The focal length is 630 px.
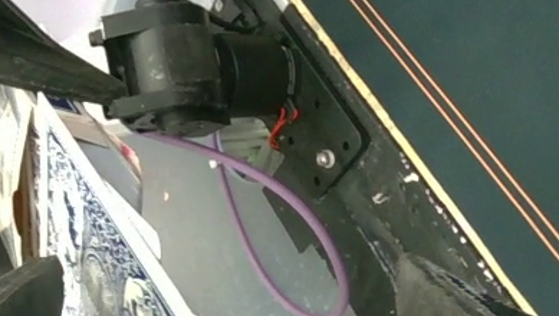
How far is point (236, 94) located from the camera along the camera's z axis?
1.427ft

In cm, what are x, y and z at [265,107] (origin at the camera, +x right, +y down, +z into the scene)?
(-1.2, -3.7, 46.6)

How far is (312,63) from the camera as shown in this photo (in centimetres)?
46.7

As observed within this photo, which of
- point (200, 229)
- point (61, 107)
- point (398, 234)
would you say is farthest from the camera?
point (200, 229)

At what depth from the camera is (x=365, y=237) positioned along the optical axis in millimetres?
447

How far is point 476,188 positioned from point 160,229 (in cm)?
37.7

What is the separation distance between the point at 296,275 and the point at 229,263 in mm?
91

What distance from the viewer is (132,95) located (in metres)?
0.39

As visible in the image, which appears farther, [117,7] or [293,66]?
[117,7]

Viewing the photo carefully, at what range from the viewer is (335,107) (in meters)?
0.45

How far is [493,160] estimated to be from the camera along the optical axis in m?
0.37

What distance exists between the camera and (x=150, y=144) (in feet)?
2.17

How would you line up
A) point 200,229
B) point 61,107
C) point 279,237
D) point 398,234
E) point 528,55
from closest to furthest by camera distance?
point 61,107 → point 528,55 → point 398,234 → point 279,237 → point 200,229

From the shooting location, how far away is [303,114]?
1.556 feet

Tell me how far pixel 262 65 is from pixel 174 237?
26.2 cm

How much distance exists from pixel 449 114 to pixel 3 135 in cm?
27.4

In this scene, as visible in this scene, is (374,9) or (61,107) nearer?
(61,107)

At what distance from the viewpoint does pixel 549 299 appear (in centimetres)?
35.2

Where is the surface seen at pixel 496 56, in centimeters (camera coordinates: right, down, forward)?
(12.1, -5.7, 36.4)

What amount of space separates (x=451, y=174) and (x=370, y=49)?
103 millimetres

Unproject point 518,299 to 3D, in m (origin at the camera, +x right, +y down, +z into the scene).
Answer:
(0.137, 0.082, 0.366)

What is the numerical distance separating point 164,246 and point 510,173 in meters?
0.40

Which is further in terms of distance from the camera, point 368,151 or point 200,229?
point 200,229
